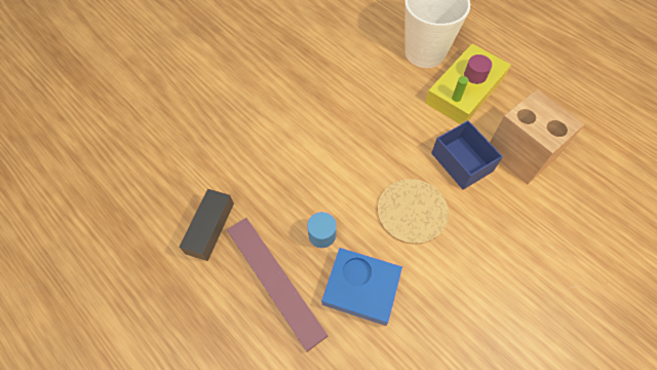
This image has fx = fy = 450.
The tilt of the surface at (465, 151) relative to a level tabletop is 1 deg.
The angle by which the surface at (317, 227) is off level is 0 deg.
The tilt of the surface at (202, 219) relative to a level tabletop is 0 deg.
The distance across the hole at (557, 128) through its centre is 2.3 centimeters.
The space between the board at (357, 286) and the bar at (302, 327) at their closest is 1.4 centimeters.
